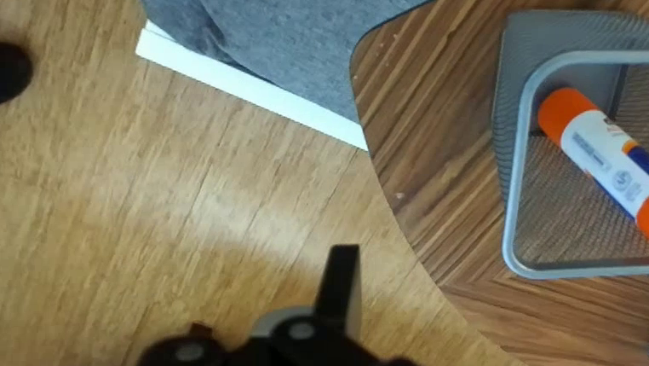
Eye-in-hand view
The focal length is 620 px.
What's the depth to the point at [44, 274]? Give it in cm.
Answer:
168.7 centimeters
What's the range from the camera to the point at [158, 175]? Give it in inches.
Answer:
60.6 inches
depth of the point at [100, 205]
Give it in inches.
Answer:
62.4 inches
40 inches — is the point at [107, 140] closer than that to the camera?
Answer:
no
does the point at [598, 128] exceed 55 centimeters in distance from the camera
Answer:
no
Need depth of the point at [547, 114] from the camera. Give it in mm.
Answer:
317 millimeters
